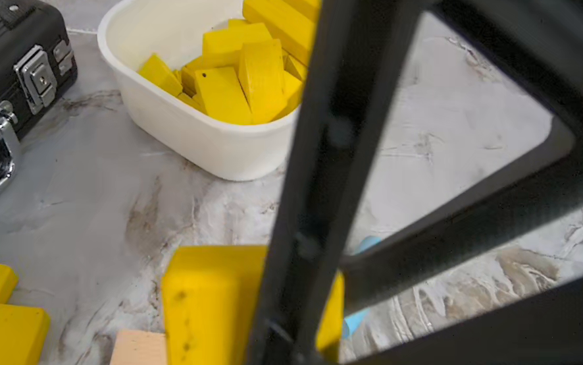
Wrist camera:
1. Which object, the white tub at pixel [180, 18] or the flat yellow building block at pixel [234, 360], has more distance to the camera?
the white tub
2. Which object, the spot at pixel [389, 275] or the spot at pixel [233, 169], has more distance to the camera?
the spot at pixel [233, 169]
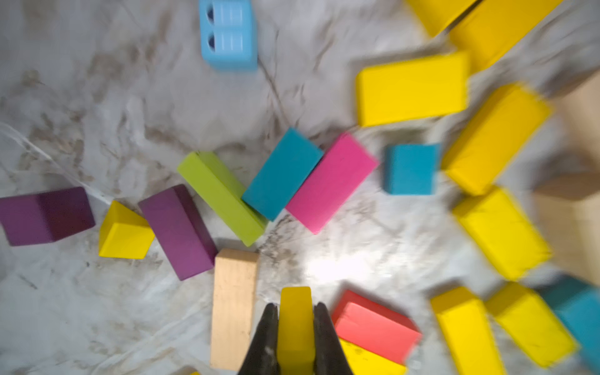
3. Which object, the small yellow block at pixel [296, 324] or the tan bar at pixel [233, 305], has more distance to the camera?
the tan bar
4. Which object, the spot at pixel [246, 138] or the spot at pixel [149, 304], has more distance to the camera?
the spot at pixel [149, 304]
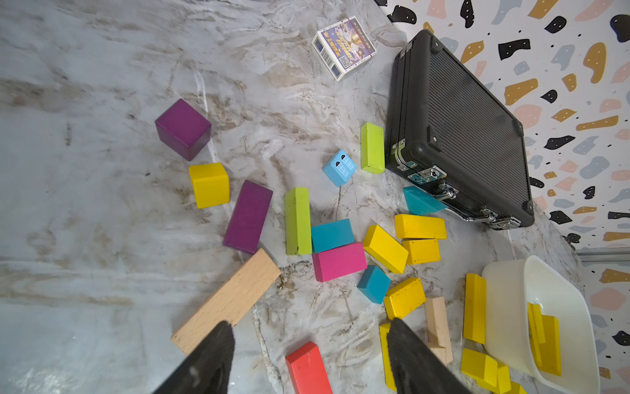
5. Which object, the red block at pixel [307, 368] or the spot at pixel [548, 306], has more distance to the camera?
the spot at pixel [548, 306]
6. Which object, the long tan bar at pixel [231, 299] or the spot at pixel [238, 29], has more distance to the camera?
the spot at pixel [238, 29]
